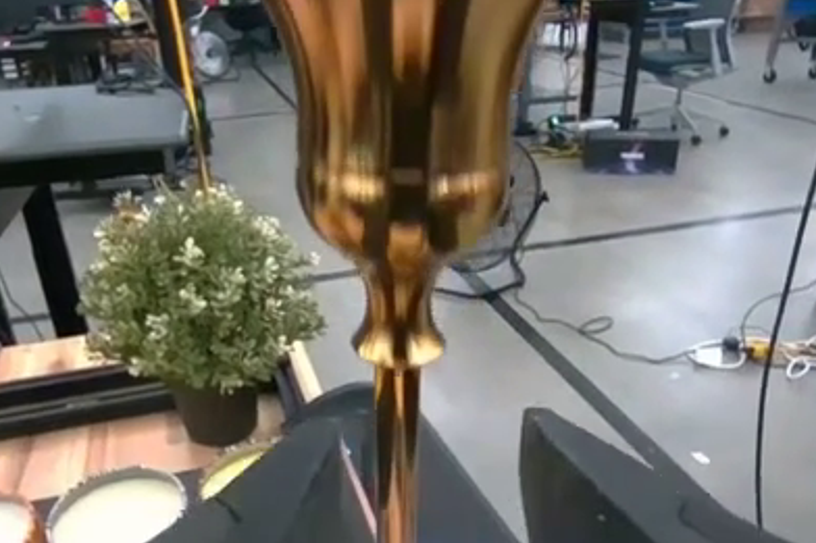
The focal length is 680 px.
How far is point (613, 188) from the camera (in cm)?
383.6
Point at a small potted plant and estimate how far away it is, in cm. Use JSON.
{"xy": [198, 304], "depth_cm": 47.4}
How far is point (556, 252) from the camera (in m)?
3.069
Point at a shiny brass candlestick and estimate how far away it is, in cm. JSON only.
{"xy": [406, 17], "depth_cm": 6.4}
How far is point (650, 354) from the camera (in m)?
2.279
